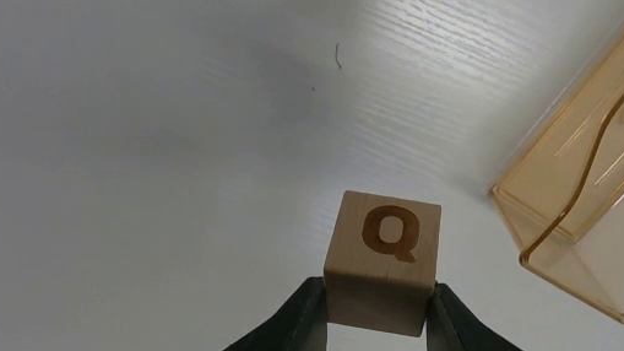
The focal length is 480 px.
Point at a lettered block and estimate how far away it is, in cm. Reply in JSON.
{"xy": [381, 258], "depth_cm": 13.5}
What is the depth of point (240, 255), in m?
0.270
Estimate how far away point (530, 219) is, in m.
0.278
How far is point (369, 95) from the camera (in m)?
0.232
